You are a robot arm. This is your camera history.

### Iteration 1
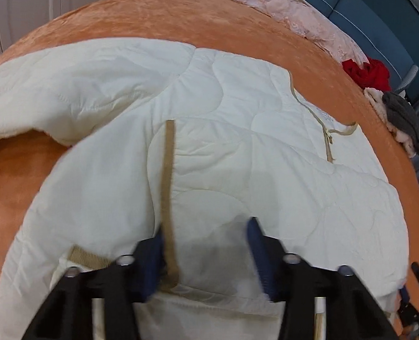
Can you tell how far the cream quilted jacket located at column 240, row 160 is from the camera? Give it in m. 0.145 m
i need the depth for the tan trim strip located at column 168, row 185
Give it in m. 0.119 m
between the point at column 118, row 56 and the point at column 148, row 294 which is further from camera the point at column 118, row 56

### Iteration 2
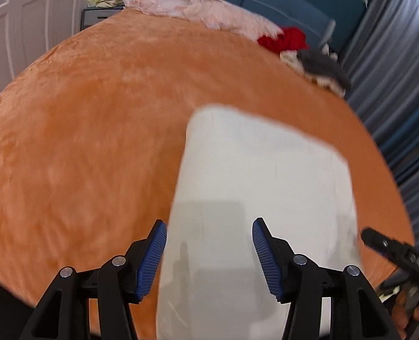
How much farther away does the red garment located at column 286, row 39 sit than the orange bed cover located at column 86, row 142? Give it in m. 0.824 m
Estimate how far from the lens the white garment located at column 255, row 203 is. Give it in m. 0.200 m
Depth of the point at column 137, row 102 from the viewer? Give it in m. 0.347 m
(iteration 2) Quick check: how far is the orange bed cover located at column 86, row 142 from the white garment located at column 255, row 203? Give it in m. 0.262 m
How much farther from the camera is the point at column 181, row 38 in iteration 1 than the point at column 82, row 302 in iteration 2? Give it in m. 0.226 m
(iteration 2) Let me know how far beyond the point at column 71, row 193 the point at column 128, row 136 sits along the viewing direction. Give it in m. 0.089 m
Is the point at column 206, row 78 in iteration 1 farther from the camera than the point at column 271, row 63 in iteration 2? no
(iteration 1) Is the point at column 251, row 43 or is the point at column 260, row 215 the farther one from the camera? the point at column 251, row 43
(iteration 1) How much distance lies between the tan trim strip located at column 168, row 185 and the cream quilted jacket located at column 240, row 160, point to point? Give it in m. 0.059 m
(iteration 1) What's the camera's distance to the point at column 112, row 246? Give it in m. 0.091 m
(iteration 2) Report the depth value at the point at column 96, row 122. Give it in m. 0.283 m
